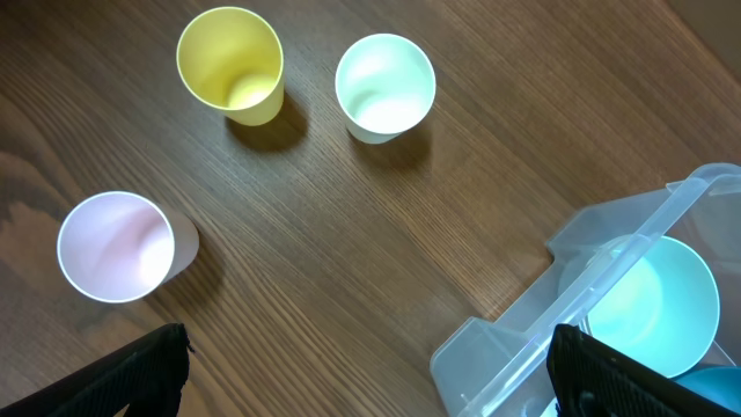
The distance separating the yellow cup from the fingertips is 300 mm.
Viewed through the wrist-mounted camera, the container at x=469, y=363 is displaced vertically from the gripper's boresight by 186 mm down.
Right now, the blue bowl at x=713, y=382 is 393 mm from the gripper tips.
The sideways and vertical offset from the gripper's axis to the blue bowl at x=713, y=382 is 298 mm right and 205 mm down.
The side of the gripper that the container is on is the right.
